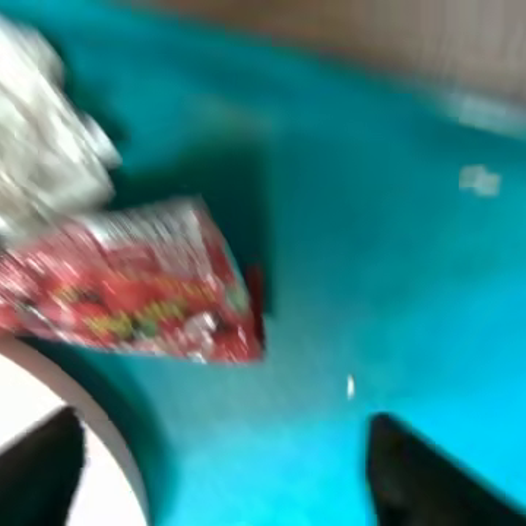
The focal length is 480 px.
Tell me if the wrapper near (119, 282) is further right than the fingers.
No
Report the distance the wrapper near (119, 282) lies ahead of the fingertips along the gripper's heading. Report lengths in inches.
2.2
